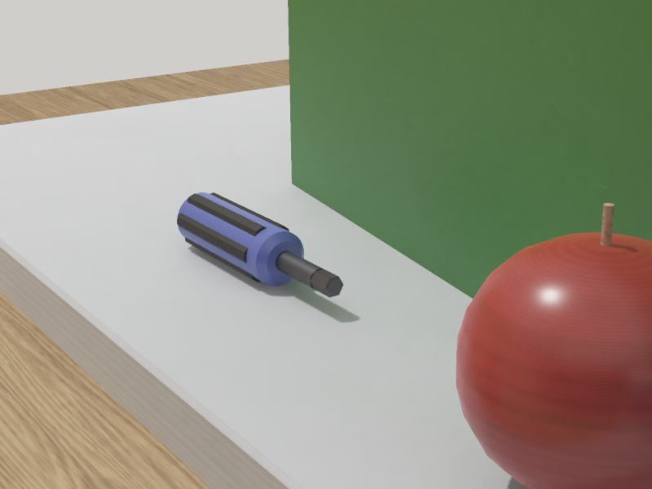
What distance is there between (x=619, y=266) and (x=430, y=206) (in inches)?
7.21

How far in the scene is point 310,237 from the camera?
0.501 m

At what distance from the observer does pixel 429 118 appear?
0.441 meters

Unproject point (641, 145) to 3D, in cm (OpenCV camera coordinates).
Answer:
(9.0, -2.8, 33.1)

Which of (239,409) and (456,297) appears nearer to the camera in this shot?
(239,409)

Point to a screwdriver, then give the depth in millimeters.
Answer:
[250,243], 440 millimeters

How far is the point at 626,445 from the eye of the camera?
26.0 cm

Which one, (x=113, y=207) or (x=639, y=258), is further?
(x=113, y=207)

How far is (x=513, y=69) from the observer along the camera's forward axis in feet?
1.262

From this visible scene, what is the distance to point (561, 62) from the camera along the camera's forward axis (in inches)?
14.17

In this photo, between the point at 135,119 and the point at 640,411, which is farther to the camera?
the point at 135,119

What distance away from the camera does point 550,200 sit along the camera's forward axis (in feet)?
1.236

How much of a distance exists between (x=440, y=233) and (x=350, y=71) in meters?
0.093

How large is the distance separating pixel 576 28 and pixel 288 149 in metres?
0.309

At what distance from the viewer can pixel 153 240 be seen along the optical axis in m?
0.500

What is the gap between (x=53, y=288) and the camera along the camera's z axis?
1.477 feet

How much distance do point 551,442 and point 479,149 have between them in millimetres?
167

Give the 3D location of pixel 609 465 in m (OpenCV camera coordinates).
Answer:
(0.065, 0.050, 0.263)
